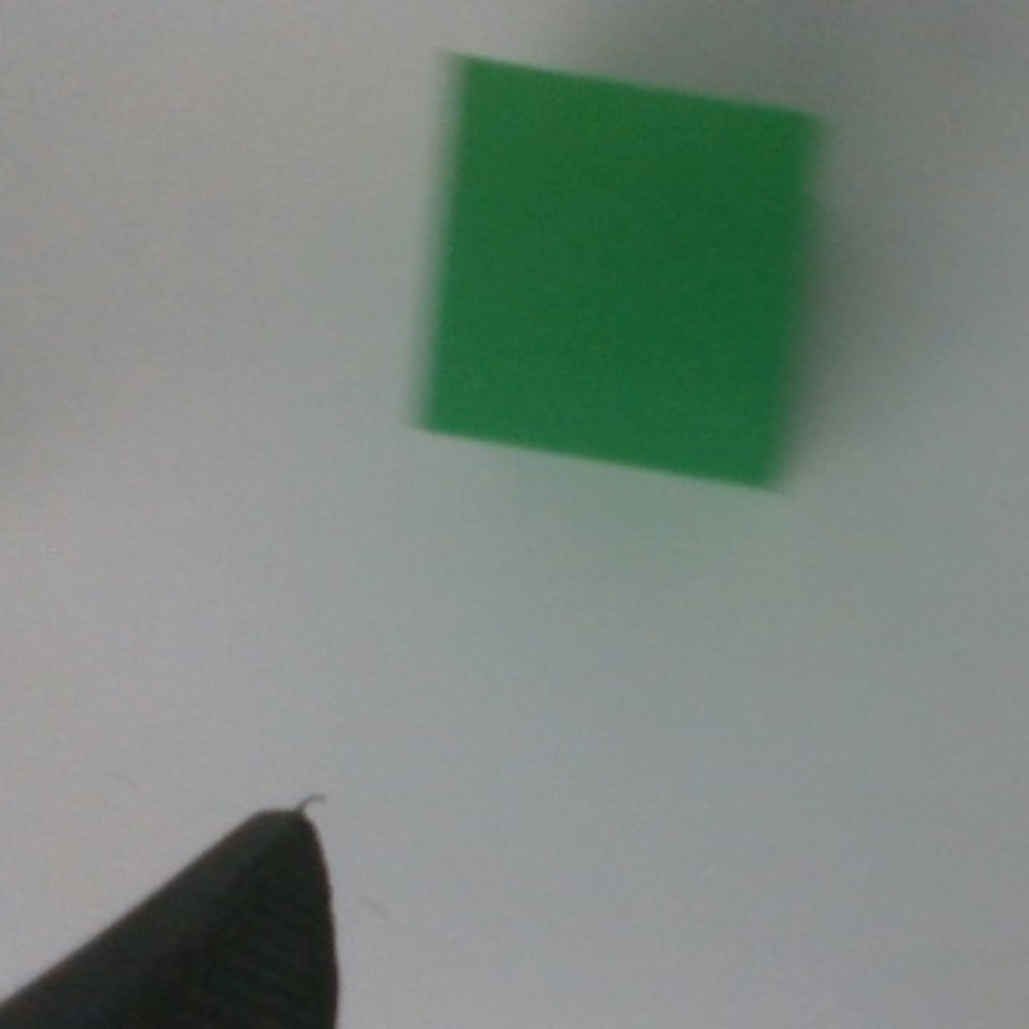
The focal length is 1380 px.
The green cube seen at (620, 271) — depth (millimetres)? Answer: 186
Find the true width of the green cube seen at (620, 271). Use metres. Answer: 0.050
